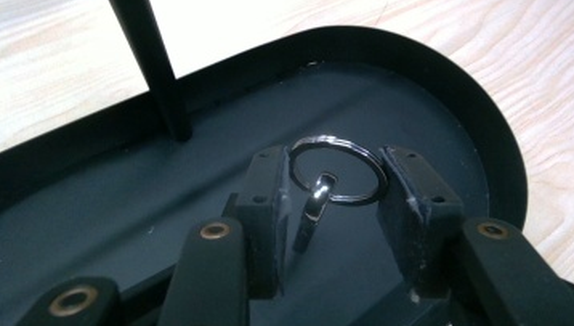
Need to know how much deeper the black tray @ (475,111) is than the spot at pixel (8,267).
4.1 cm

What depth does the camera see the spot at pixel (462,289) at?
6.9 cm

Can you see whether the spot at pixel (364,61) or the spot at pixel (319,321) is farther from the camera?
The spot at pixel (364,61)

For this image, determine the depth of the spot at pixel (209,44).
22.3 cm

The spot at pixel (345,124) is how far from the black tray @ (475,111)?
7.6 cm

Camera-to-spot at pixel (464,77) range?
19.2 cm

